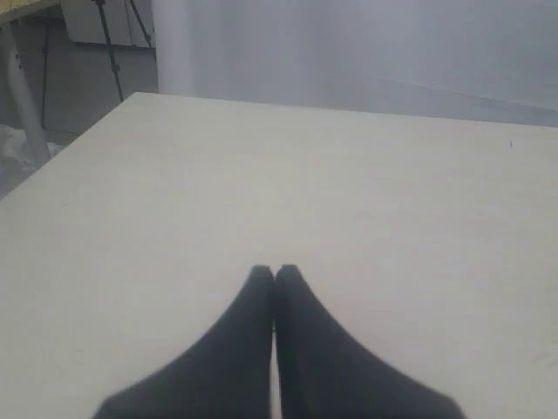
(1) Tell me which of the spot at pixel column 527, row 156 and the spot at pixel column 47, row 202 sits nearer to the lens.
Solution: the spot at pixel column 47, row 202
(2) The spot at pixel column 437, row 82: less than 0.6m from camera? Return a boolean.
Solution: false
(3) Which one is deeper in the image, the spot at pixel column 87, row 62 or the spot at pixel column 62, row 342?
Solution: the spot at pixel column 87, row 62
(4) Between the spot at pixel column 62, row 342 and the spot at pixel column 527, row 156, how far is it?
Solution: 0.543m
